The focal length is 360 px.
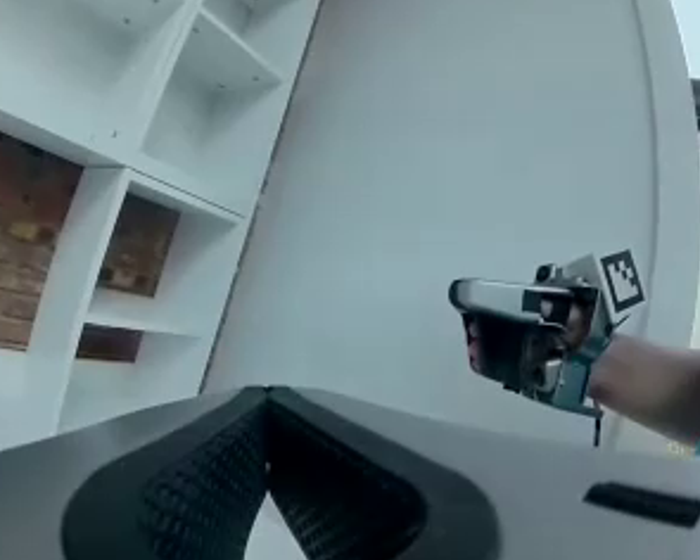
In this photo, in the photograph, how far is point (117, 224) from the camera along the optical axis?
2.439 ft

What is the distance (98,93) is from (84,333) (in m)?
0.57

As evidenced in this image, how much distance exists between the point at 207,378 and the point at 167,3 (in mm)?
1069

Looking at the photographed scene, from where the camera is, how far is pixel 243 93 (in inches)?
30.36

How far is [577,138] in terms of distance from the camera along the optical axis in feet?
2.41

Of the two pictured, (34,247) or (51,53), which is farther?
(34,247)

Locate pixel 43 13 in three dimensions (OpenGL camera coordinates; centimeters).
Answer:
(-57.0, 50.7, -40.6)

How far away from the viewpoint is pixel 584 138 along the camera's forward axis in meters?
0.73

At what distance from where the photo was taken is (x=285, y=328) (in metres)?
1.02

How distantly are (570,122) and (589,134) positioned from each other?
52 mm

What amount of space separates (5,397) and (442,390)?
89.3 cm

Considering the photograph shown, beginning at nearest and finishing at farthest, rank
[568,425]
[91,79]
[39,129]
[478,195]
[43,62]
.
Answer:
[39,129] → [43,62] → [91,79] → [568,425] → [478,195]

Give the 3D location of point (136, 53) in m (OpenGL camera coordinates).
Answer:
(-0.394, 0.430, -0.513)

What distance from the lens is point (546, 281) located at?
0.36m

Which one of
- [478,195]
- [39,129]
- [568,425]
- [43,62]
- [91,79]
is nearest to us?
[39,129]

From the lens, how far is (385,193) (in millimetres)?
945

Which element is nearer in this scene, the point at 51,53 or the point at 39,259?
the point at 51,53

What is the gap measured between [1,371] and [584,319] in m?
0.92

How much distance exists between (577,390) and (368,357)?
1.949 feet

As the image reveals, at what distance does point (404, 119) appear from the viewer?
95.1 centimetres

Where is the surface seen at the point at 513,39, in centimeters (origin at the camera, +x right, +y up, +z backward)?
(47.2, 62.1, -82.7)

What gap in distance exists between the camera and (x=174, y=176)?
543 mm

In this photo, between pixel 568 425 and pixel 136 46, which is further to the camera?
pixel 568 425
